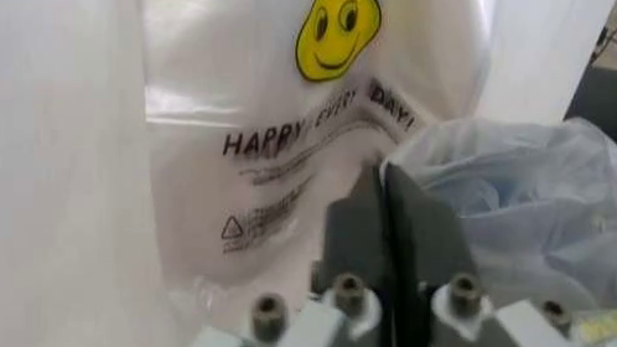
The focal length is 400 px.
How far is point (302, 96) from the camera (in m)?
0.323
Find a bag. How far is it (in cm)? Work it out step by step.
Location: (316, 21)
Opposite edges: (146, 99), (477, 99)
Size in the image = 477 - 146 = 331 px
Actual size ≈ 25.7 cm
Distance from the camera = focal length × actual size / size in the image = 400 × 25.7 / 331 = 31.1 cm
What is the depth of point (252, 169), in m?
0.324
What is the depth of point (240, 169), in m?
0.317
